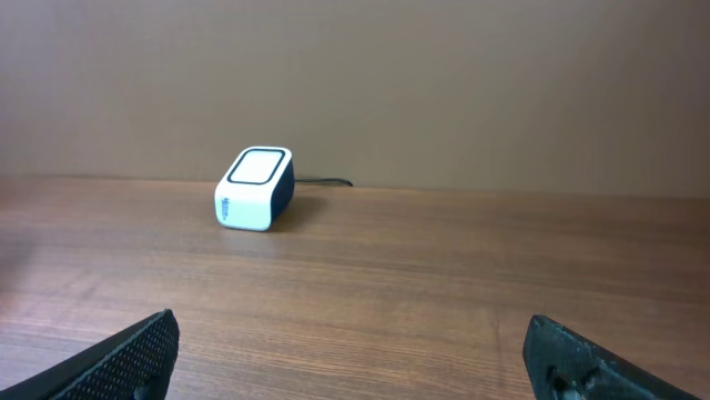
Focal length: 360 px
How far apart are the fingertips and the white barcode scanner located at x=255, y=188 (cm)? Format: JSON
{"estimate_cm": 42.9}
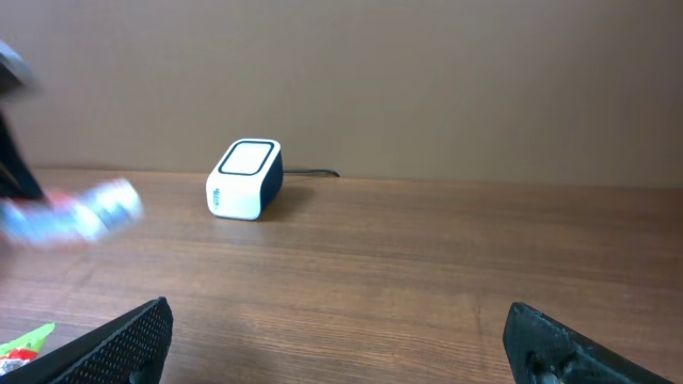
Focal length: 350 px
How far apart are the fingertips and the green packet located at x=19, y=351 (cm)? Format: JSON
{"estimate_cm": 33.2}
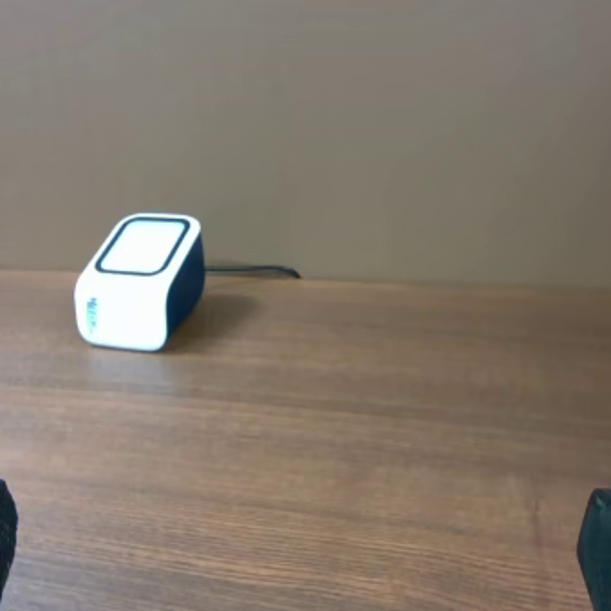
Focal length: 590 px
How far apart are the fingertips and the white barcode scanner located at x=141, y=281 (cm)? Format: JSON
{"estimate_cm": 42.9}
